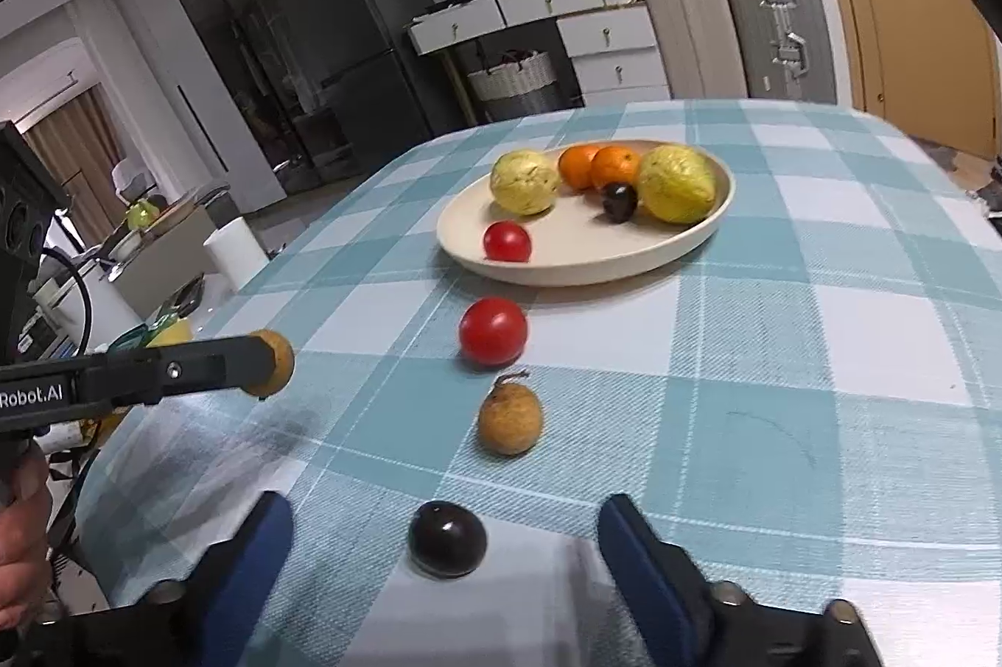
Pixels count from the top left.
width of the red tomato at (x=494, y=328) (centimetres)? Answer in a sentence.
I'd put it at 3.3 cm.
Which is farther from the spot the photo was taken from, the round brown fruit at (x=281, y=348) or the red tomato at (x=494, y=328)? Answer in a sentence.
That would be the red tomato.
